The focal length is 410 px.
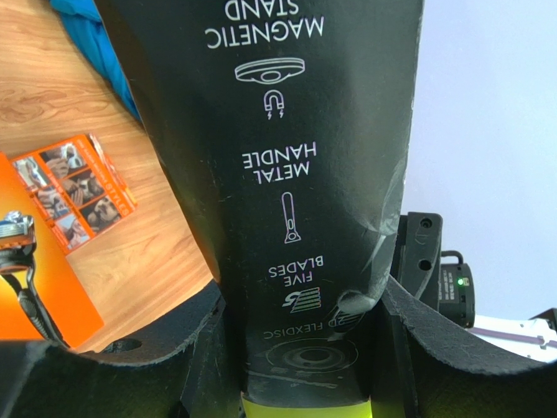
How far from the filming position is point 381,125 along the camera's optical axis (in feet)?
0.242

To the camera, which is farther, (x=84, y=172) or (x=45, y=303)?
(x=84, y=172)

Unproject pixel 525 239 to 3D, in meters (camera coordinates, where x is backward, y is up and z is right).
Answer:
(-0.670, -0.053, 0.433)

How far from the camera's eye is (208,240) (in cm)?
8.4

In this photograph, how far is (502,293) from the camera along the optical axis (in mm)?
714

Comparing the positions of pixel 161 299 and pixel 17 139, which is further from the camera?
pixel 161 299

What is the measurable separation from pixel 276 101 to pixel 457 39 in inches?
26.91

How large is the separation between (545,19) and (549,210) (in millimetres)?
299

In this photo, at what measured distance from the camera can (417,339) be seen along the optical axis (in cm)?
7.6

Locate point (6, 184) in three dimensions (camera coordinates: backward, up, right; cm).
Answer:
(-35.3, 2.0, -22.5)

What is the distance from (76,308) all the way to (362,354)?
1.090 feet

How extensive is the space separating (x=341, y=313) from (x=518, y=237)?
705 millimetres

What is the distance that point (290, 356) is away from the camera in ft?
0.348

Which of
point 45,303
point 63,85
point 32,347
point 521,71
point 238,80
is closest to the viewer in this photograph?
point 32,347

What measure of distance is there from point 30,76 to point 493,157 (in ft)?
2.170

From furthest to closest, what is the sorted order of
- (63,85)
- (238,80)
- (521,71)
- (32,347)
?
(521,71) → (63,85) → (238,80) → (32,347)

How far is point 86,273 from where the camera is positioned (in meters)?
0.437

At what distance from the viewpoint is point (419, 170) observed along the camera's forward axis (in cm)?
71.5

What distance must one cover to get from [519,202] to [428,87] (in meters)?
0.251

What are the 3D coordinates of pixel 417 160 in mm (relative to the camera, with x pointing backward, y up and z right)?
(-712, 87, 252)

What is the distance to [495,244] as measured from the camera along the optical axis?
0.695 m

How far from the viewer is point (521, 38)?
1.941ft

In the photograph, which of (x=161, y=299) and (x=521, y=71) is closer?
(x=161, y=299)
